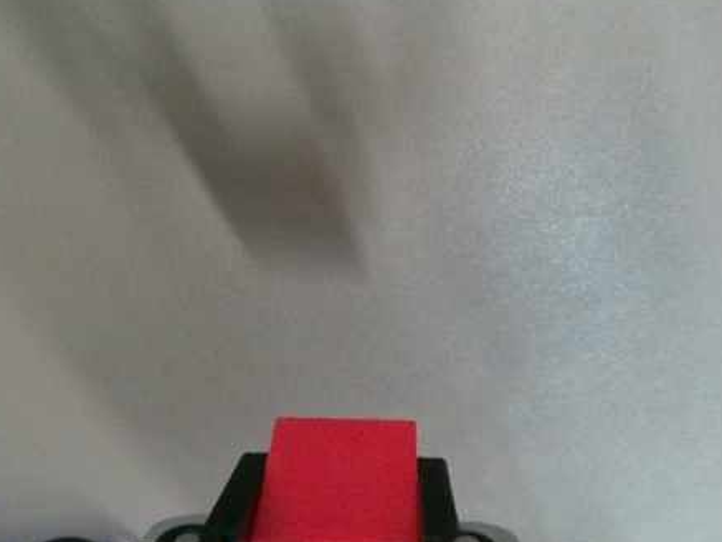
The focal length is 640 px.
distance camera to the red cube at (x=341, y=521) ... 129 mm
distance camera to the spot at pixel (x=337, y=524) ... 129 mm
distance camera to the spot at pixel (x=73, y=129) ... 200 mm
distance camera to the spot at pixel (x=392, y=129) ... 183 mm
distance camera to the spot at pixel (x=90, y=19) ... 182 mm
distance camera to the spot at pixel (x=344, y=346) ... 225 mm
